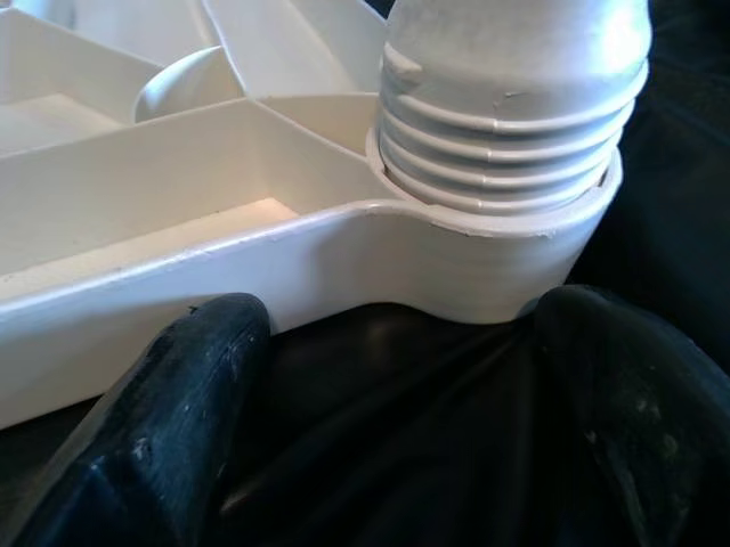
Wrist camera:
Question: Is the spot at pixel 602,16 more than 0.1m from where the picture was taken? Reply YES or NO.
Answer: NO

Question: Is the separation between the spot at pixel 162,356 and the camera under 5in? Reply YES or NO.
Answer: YES

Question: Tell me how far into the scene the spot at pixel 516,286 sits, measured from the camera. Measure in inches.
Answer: Its depth is about 3.9in.

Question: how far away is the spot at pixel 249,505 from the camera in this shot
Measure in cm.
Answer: Maybe 8.3cm.

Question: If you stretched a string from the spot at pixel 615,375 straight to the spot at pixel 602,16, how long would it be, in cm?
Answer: Around 5.5cm.

